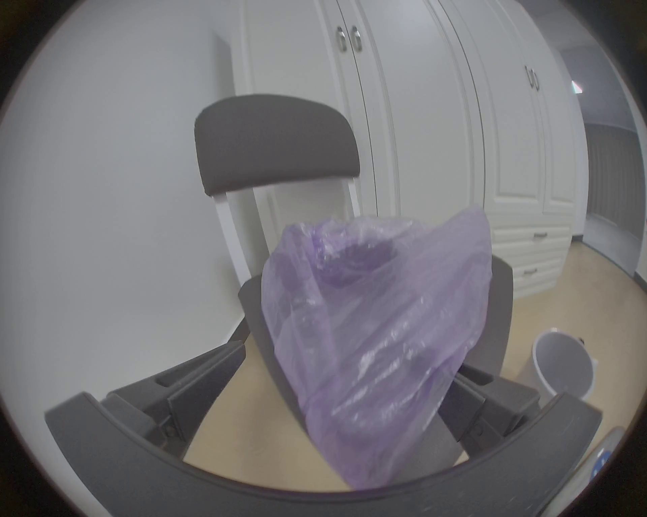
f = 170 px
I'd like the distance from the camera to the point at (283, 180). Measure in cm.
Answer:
About 33 cm
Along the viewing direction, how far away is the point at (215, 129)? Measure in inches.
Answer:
About 9 in
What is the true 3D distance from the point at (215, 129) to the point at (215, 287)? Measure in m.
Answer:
About 0.55 m
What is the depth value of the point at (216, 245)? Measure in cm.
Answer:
About 63 cm
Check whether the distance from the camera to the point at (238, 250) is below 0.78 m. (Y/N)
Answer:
Y
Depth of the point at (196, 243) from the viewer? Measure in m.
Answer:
About 0.53 m
